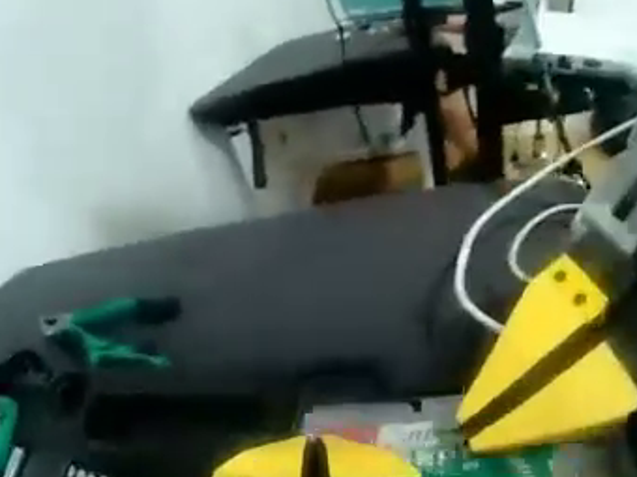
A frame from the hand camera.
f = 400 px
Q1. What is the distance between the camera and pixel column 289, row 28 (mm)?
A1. 1602

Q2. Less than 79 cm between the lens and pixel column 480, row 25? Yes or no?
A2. yes

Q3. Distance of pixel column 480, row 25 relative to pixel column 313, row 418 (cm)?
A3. 46.5

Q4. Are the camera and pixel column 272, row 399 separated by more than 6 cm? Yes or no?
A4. yes

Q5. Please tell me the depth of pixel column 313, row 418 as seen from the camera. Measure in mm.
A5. 136

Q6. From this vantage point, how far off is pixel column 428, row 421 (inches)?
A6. 4.7

